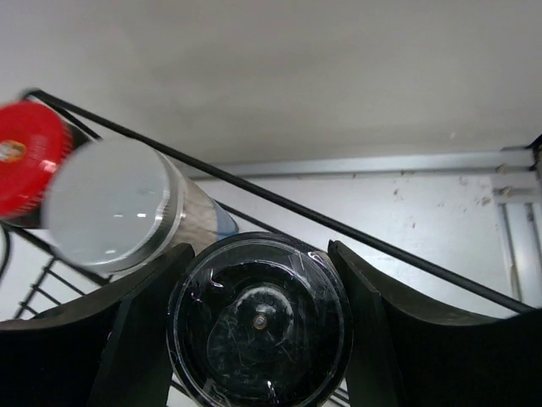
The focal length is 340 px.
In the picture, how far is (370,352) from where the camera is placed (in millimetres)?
86

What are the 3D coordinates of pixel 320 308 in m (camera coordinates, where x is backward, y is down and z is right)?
(-0.107, 0.033, 0.015)

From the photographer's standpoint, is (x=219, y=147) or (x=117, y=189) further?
(x=219, y=147)

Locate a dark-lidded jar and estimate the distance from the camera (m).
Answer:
(258, 335), 0.108 m

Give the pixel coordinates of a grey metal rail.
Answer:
(381,164)

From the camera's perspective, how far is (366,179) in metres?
0.432

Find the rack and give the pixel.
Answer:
(339, 224)

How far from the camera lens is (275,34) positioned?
0.263 m

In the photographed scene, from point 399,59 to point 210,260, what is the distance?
25.9 centimetres

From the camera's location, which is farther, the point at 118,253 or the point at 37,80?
the point at 37,80

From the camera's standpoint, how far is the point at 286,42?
0.272 metres

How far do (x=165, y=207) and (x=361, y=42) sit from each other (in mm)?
220

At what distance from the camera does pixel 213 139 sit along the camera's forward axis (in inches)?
16.46

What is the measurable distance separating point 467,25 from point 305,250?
24.5 centimetres

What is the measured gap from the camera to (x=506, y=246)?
15.31 inches

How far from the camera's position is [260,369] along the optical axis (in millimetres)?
106

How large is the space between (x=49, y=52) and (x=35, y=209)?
190 millimetres

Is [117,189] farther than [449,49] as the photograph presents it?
No

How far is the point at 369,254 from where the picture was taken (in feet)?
1.294

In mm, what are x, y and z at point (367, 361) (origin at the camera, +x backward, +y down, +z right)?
(-90, 42, 26)
